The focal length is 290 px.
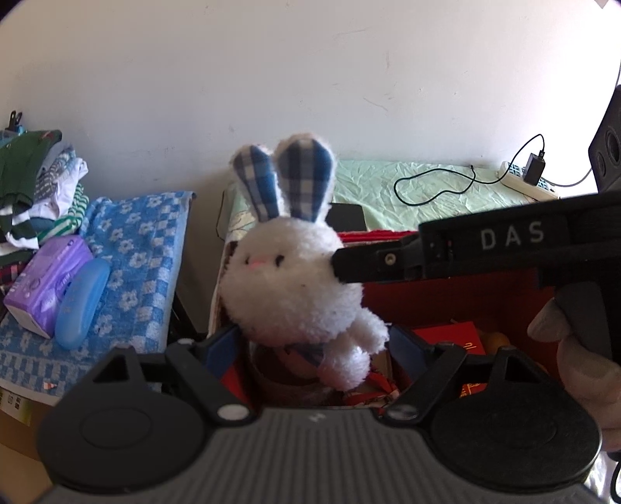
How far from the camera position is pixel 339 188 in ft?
1.616

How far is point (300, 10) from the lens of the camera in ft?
1.165

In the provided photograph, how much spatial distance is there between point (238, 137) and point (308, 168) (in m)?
0.447

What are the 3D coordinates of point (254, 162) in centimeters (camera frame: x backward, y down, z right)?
(-14.6, -5.1, -3.5)

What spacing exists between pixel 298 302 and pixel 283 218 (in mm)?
44

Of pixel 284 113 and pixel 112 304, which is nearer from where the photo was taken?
pixel 112 304

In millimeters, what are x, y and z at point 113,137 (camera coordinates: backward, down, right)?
(-449, -250, -429)

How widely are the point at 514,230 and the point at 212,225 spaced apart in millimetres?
660

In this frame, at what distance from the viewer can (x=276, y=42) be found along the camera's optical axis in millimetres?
395

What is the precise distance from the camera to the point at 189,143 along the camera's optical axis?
1.647 feet

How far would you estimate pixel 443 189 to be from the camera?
0.518 metres

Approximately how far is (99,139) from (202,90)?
0.259 metres

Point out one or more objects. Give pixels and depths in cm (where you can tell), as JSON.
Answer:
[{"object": "open red box", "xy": [446, 299], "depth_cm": 25.6}, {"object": "purple tissue pack", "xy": [47, 283]}, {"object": "white plush rabbit", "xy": [291, 287], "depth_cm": 13.0}, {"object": "blue flowered towel", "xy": [132, 248], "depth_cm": 37.9}, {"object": "blue case", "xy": [80, 306], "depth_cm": 26.2}]

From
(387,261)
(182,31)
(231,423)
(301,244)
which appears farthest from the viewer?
(182,31)

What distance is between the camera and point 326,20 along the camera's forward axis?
375mm

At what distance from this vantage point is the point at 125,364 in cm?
7.6

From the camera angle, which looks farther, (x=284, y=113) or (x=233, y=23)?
(x=284, y=113)

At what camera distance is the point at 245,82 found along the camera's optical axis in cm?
44.0
